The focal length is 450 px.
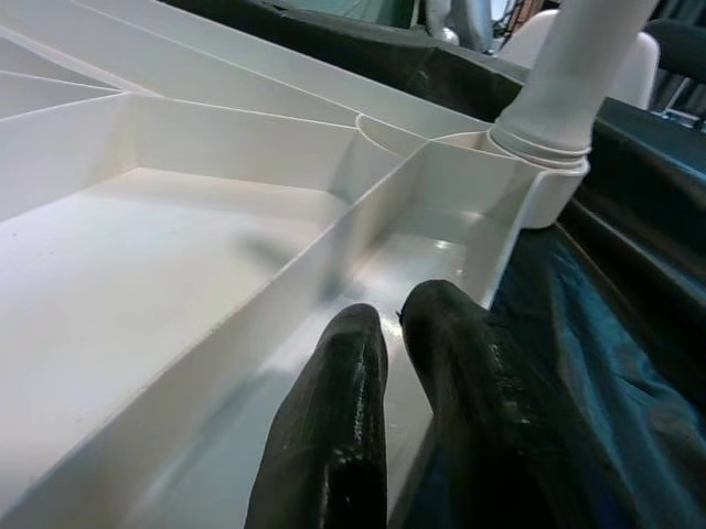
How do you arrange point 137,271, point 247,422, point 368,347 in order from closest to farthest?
point 368,347
point 247,422
point 137,271

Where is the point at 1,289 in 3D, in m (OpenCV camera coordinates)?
(-0.111, 0.008, 0.139)

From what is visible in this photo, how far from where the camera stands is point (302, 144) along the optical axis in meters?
0.215

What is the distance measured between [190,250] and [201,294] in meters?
0.028

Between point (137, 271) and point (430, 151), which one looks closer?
point (137, 271)

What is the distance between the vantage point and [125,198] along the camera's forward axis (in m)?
0.191

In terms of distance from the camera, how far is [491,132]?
24.9cm

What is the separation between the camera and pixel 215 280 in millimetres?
162

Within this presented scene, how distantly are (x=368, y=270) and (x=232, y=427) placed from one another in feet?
0.302

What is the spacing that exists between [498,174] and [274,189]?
0.114 meters

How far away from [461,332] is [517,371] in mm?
12

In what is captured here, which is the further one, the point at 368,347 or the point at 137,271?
the point at 137,271

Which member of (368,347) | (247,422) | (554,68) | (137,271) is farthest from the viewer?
(554,68)

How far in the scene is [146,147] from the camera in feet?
0.680

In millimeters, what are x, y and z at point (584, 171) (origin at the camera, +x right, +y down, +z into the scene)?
(123, -51, 243)

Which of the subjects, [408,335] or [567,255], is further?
[567,255]

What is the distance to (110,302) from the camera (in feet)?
0.472

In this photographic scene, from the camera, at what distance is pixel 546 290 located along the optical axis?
220 millimetres

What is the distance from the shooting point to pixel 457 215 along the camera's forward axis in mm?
242

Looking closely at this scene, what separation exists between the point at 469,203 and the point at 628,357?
10.4 centimetres

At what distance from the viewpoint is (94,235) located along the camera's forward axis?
169 millimetres

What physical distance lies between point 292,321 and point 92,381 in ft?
0.195

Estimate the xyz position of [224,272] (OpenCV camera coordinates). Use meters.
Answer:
(-0.049, 0.003, 0.167)
